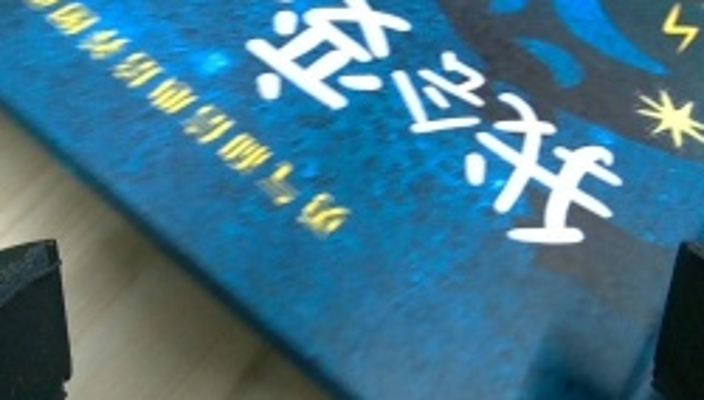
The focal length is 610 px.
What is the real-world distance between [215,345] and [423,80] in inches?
2.95

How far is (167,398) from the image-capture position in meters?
0.128

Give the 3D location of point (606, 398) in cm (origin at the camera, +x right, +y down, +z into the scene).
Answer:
(3.8, 3.0, 9.3)

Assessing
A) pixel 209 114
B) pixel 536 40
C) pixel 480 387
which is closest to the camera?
pixel 480 387

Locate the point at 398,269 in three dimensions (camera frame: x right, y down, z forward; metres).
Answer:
(0.007, 0.011, 0.099)

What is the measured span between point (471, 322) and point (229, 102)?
0.059 metres

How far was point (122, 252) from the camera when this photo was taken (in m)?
0.143

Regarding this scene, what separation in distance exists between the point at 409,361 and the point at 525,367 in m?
0.018

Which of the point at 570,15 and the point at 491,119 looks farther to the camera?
the point at 570,15

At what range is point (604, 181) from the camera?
122 millimetres

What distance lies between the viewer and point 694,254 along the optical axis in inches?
3.29

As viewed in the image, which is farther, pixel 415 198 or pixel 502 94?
pixel 502 94

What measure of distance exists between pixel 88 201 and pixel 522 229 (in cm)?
10.3

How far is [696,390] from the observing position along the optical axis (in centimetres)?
8.4

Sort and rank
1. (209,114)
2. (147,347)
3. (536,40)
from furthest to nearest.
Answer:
(536,40), (147,347), (209,114)

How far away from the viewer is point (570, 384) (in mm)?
93

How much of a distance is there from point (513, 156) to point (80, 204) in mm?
102

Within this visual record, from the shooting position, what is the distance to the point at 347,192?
10.5 centimetres

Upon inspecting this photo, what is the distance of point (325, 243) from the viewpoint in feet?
0.323

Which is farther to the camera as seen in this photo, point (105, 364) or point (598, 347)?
point (105, 364)

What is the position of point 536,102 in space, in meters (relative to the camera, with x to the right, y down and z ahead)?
(0.040, -0.021, 0.136)

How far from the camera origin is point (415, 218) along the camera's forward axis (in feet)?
0.346

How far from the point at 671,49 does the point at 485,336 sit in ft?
0.367
